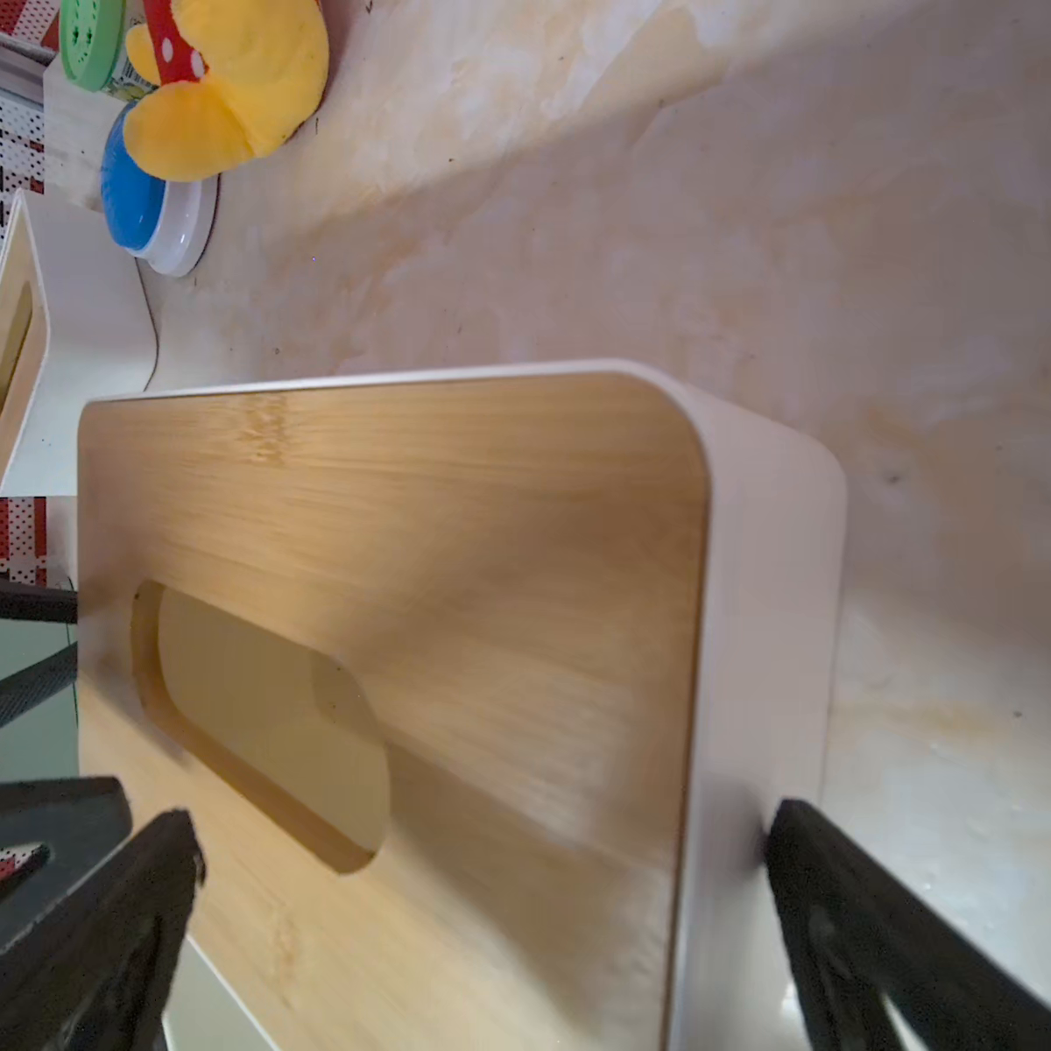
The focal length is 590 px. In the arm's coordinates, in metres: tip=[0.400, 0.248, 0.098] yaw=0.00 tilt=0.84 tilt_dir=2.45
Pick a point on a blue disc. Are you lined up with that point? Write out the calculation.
Blue disc: at (130, 197)
Spot straight below the gripper: (681, 723)
Gap right in the picture ≈ -0.291 m
Gap up in the picture ≈ 0.222 m
Picture right, in the arm's axes = (cos(yaw), sin(yaw)) = (cos(0.00), sin(0.00)) = (1.000, 0.000)
Picture up, in the arm's axes = (-sin(yaw), cos(yaw)) = (0.000, 1.000)
Move = gap right × picture right + gap up × picture up = -0.291 × (1.000, 0.000) + 0.222 × (0.000, 1.000) = (-0.291, 0.222) m
Goal = tip + move = (0.400, 0.248) + (-0.291, 0.222) = (0.109, 0.470) m
Length of the move = √((-0.291)² + 0.222²) = 0.366 m
Lined up (within 0.02 m)? 0.366 ≥ 0.02, so no
